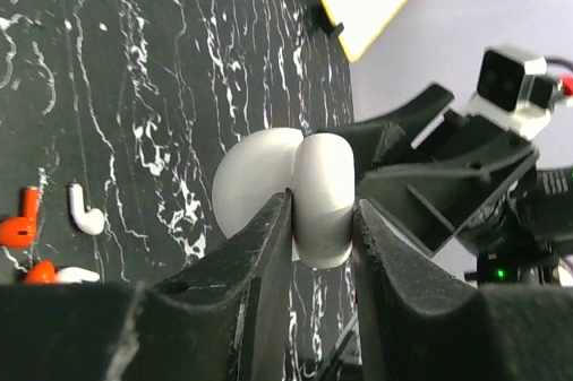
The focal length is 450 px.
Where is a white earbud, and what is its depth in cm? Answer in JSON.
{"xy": [90, 221], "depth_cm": 26.4}
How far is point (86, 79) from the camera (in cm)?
27.5
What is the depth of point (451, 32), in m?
0.79
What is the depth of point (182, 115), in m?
0.36
